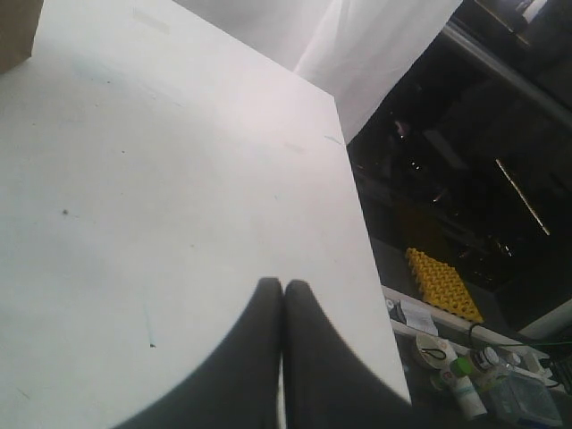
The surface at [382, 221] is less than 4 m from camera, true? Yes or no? Yes.
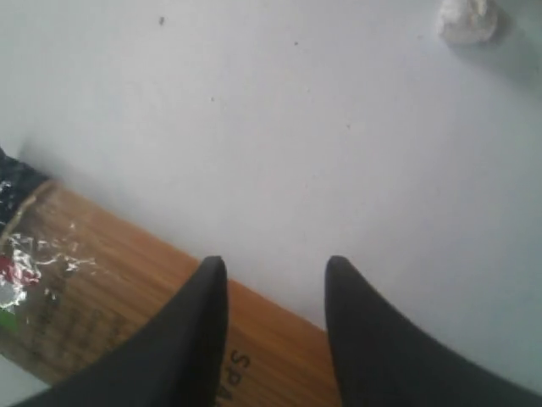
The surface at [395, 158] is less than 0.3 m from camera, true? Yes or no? Yes.
